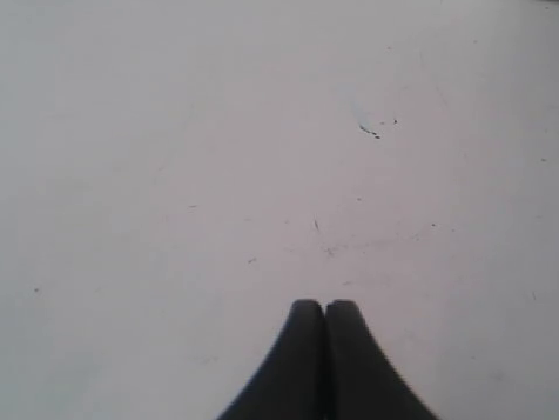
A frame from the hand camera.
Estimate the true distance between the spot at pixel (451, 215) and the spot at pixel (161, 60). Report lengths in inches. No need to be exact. That's roughly 8 inches.
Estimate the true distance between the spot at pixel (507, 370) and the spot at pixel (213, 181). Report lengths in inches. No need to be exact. That's roughly 6 inches.
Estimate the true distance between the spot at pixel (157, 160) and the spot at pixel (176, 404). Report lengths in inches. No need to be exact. That's roughly 5 inches.
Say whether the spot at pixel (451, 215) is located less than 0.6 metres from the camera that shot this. yes
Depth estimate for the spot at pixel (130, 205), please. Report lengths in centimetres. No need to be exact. The camera is 29 centimetres from the spot at pixel (130, 205).
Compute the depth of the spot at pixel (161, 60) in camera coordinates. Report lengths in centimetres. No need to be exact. Maybe 37 centimetres.
